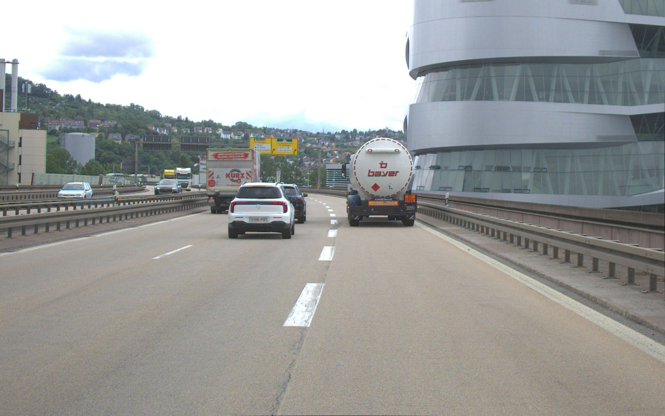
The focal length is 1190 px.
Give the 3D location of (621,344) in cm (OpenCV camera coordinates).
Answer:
(289, 138, 1177)

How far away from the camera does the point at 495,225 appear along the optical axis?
37.4 meters

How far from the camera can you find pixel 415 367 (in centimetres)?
1022

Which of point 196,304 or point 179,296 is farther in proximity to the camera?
point 179,296

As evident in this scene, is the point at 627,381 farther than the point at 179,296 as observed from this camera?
No

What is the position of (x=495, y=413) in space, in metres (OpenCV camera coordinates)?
(1.13, 1.43, 8.15)

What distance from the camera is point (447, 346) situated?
11.5m

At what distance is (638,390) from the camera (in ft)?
29.9

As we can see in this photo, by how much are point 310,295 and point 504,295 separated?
9.10 ft

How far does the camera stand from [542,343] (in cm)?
1177

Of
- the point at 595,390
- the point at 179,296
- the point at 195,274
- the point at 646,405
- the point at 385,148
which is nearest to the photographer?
the point at 646,405

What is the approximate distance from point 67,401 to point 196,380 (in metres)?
1.21

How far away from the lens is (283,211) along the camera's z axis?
33.8m

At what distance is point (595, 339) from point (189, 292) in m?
6.89

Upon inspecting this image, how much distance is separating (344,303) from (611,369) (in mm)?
6035

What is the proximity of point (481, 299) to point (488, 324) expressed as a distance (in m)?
2.96

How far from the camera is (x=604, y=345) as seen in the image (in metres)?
11.6

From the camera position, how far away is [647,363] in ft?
34.5

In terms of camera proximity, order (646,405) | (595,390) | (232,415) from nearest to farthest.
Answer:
(232,415) → (646,405) → (595,390)

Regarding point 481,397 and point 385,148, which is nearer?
point 481,397

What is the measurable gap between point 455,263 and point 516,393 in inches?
583

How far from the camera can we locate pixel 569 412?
8221 millimetres

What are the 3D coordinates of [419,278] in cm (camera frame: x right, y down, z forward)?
(149, 123, 1978)
